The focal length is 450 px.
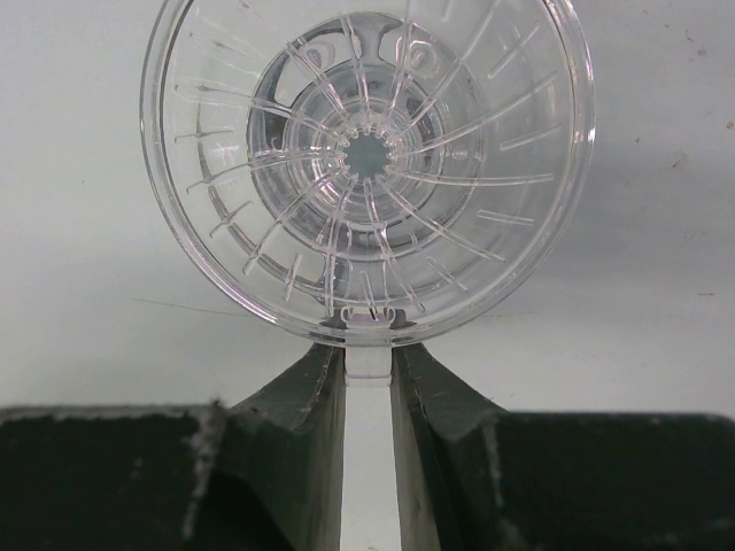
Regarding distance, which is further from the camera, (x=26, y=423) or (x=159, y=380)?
(x=159, y=380)

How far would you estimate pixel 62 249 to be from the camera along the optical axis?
0.29 metres

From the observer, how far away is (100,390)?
12.02 inches

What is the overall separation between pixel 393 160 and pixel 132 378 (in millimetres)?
264

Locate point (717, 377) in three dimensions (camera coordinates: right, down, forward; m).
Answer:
(0.236, 0.068, 0.304)

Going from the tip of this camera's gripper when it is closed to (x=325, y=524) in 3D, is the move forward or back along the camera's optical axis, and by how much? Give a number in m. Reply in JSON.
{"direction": "back", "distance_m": 0.074}

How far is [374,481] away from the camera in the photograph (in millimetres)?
319

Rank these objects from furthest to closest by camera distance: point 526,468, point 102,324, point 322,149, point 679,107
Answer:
point 102,324
point 679,107
point 322,149
point 526,468

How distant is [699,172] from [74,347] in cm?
42.1

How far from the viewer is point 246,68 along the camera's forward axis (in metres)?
0.12

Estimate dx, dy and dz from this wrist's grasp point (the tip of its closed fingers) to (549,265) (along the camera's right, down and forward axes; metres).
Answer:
(0.115, -0.025, 0.138)

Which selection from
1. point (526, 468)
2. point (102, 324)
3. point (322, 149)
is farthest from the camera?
point (102, 324)

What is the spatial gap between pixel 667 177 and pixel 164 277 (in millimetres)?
325

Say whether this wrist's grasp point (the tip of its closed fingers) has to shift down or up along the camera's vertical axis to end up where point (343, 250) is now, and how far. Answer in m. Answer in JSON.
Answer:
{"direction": "up", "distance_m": 0.025}

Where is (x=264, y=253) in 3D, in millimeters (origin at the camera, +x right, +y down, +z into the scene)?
(-32, -7, 132)

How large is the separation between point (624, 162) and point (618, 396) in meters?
0.16

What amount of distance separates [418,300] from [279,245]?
46 millimetres

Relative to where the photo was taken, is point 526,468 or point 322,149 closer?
point 526,468

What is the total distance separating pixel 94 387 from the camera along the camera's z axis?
11.99 inches

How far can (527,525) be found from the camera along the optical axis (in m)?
0.03

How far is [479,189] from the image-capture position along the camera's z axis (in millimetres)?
137

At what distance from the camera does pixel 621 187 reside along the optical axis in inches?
10.96

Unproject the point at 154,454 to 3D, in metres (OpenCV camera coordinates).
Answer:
(-0.016, 0.013, 0.032)

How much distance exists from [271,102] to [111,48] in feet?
0.67

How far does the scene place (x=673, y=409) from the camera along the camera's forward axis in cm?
30.8

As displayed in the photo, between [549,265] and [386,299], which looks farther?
[549,265]

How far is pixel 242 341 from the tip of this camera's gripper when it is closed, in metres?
0.17
